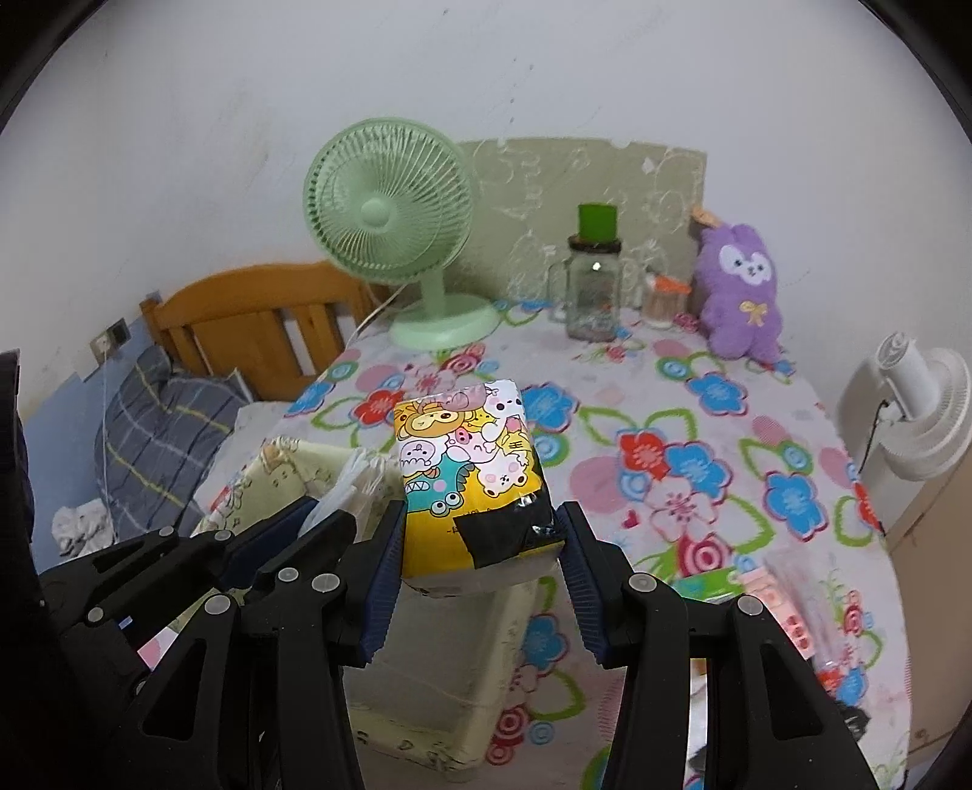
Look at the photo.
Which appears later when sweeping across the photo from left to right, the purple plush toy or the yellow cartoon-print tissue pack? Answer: The purple plush toy.
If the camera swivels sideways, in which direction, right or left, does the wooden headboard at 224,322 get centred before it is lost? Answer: Left.
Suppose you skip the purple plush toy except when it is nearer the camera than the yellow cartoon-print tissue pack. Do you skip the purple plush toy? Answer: Yes.
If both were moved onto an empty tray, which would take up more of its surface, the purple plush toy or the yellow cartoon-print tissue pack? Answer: The purple plush toy.
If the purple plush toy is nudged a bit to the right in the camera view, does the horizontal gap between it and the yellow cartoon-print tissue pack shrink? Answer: No.
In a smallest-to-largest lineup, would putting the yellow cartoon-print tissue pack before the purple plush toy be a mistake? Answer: No.
